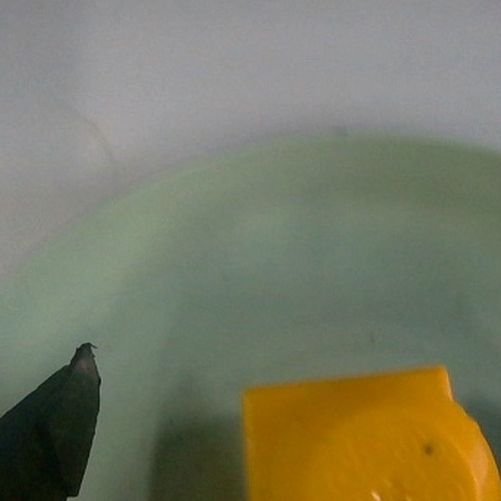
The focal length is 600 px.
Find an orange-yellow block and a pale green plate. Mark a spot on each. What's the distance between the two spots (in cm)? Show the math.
Orange-yellow block: at (377, 487), depth ≈ 8.0 cm
Pale green plate: at (331, 255), depth ≈ 13.0 cm
Gap across the image ≈ 3.1 cm
Depth gap = 13.0 − 8.0 = 5.0 cm
Total distance = √(gap across the image² + depth gap²) = √(3.1² + 5.0²) = 5.9 cm
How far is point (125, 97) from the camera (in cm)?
15.1
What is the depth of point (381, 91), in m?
0.158
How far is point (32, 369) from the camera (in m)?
0.112
